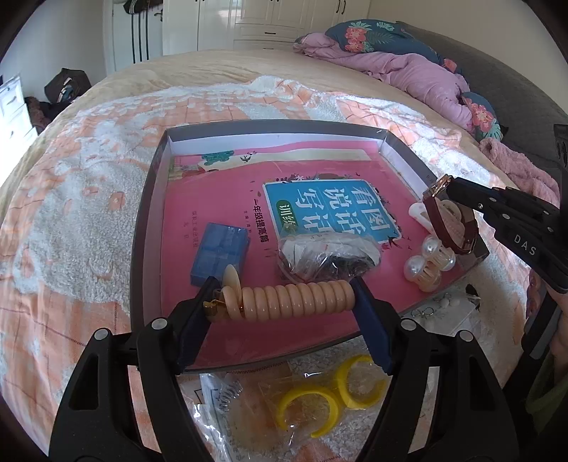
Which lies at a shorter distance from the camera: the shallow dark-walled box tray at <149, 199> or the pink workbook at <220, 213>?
shallow dark-walled box tray
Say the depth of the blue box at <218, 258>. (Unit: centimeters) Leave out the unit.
12.7
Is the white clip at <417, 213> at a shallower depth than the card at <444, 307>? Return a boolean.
false
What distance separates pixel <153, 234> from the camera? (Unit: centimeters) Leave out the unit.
14.0
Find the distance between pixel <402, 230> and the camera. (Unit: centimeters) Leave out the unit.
20.1
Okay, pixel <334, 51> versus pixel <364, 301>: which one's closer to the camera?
pixel <364, 301>
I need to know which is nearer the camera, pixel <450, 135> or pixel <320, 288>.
pixel <320, 288>
